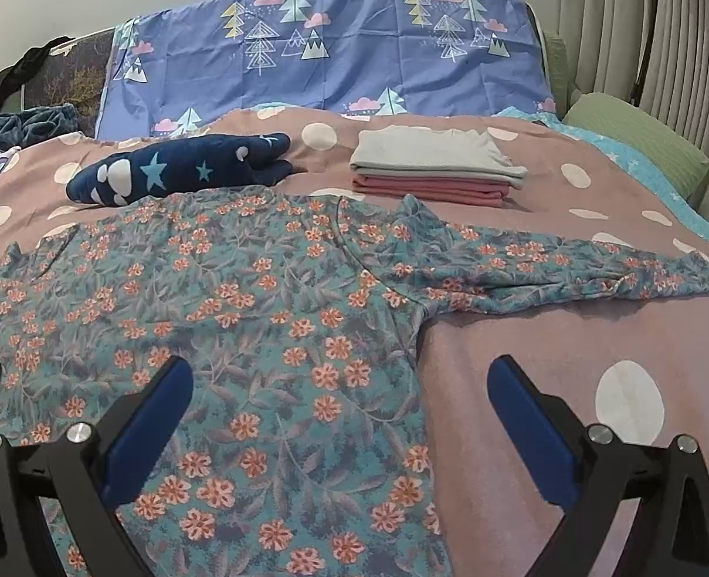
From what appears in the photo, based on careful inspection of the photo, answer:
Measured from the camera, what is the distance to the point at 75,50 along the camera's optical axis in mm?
781

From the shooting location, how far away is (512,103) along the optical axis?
91.8 cm

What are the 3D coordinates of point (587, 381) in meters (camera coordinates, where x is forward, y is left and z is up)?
(0.217, -0.169, -0.071)

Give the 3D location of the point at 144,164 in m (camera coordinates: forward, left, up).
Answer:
(0.453, 0.316, 0.181)

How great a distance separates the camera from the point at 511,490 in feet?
0.576

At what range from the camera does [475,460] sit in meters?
0.191

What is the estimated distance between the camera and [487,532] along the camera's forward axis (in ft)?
0.523

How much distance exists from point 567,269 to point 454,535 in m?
0.247

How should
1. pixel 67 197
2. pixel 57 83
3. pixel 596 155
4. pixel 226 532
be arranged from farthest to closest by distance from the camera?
pixel 57 83, pixel 596 155, pixel 67 197, pixel 226 532

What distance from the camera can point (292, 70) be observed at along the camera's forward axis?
0.905 m

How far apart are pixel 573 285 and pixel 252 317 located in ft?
0.862

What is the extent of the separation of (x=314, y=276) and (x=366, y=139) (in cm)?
29.5

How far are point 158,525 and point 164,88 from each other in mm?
1153

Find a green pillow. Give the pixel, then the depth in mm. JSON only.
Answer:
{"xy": [637, 135], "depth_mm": 697}

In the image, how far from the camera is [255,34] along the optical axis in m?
0.860

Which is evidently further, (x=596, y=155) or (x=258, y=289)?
(x=596, y=155)

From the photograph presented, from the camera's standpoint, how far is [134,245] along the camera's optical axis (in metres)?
0.345

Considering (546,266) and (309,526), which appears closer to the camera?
(309,526)
